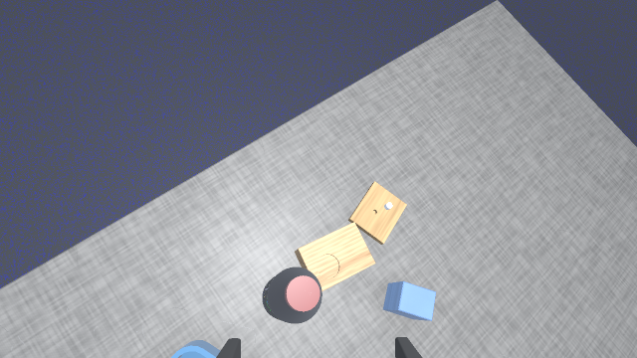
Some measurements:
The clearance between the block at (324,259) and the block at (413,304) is 3.5 cm.
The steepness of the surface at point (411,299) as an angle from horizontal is 0°.
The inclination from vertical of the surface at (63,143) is 90°.
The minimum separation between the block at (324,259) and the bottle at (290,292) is 0.9 cm.
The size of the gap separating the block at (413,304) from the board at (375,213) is 5.2 cm.
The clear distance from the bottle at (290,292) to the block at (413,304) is 10.4 cm.
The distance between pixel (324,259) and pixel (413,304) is 11.8 cm.
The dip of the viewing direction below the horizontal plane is 67°.
